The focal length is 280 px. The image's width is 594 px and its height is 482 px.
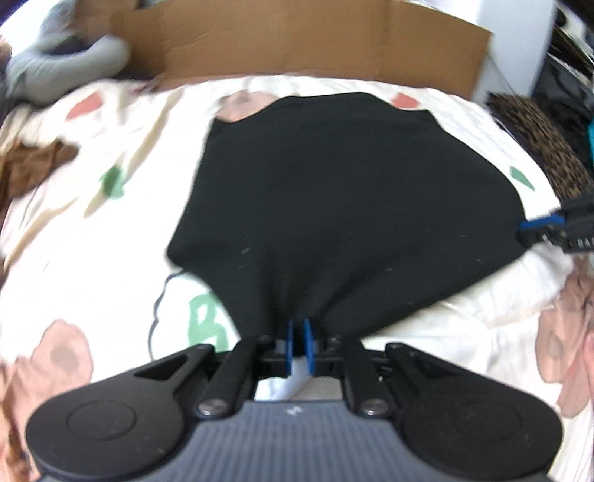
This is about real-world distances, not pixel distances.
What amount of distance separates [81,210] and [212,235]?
0.593 feet

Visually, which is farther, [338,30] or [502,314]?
[338,30]

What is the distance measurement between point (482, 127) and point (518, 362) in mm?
457

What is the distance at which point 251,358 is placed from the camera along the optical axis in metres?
0.087

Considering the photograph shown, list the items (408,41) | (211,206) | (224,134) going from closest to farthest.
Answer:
(211,206), (224,134), (408,41)

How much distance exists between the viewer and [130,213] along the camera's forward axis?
22.8 cm

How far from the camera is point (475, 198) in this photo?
9.01 inches

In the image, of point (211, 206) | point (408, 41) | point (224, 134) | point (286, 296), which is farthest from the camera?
point (408, 41)

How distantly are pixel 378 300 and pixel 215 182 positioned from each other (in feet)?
0.543

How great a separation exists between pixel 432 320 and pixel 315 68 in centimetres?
56.9

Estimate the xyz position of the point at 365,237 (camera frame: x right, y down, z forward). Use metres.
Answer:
(0.050, -0.013, 0.191)

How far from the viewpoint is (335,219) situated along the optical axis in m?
0.198

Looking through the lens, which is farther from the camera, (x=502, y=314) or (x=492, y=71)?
(x=492, y=71)

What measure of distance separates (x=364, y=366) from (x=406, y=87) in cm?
58.1

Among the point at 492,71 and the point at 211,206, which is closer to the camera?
the point at 211,206

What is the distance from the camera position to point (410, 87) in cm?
46.5

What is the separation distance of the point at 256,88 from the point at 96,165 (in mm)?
287

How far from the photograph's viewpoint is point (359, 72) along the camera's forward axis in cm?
49.4

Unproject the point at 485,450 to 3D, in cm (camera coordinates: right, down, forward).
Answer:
(3.9, 4.0, 3.5)

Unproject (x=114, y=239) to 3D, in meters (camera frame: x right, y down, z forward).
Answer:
(-0.165, -0.014, 0.209)

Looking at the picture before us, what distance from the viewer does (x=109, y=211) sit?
0.751 ft

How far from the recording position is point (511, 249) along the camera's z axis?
20.3 centimetres

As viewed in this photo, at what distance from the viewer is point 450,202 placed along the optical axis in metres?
0.223
